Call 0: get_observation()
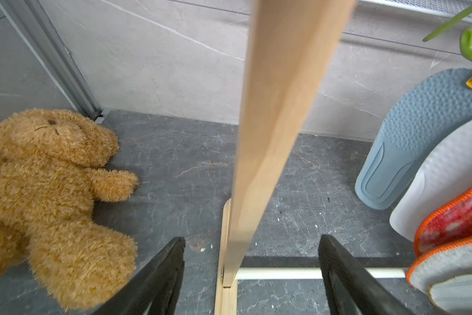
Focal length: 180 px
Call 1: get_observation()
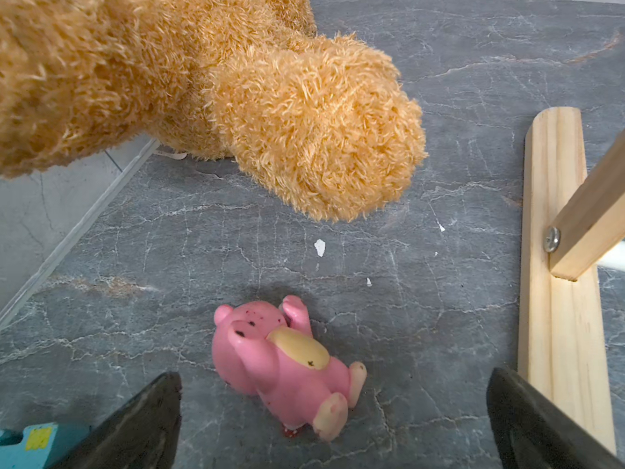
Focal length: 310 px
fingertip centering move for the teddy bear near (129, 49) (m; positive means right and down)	(-0.077, -0.088)
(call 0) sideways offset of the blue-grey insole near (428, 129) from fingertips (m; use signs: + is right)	0.236
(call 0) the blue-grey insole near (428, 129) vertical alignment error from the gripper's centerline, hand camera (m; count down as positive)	-0.003
